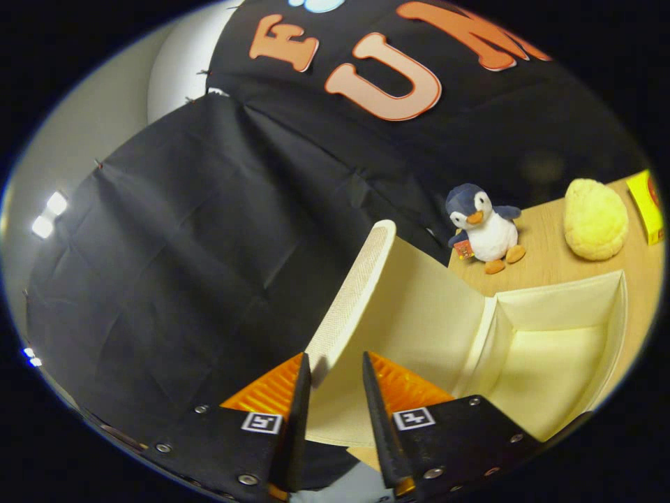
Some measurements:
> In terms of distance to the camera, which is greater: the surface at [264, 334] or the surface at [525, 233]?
the surface at [264, 334]
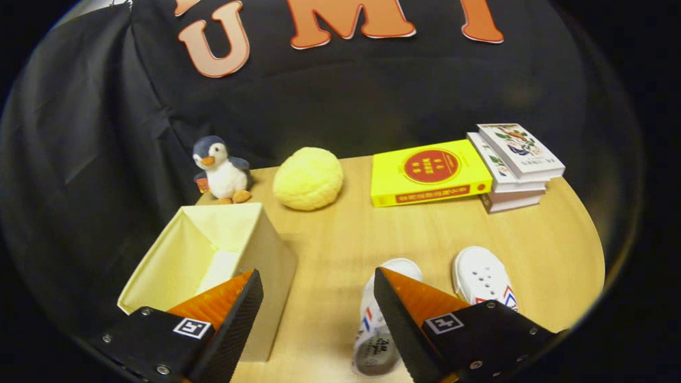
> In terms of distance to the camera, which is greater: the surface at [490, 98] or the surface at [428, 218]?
the surface at [490, 98]
